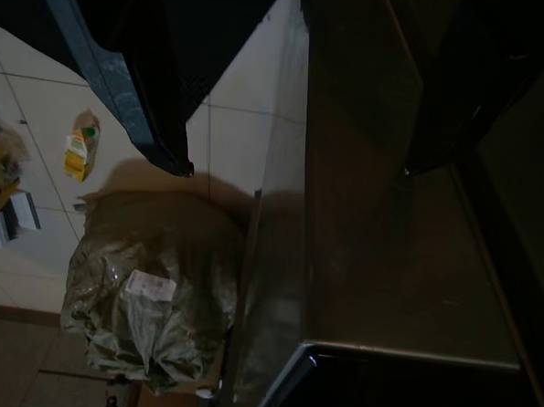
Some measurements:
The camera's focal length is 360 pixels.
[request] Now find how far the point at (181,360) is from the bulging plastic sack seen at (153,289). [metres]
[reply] I get 0.242 metres.
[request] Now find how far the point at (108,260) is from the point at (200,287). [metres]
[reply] I get 0.254 metres.
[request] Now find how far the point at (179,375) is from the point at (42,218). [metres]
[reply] I get 0.789 metres.
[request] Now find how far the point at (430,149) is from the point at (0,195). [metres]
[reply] I get 1.337 metres.
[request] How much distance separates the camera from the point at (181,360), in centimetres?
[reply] Roughly 101.8 centimetres.
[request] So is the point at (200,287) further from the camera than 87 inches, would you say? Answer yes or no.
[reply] No.
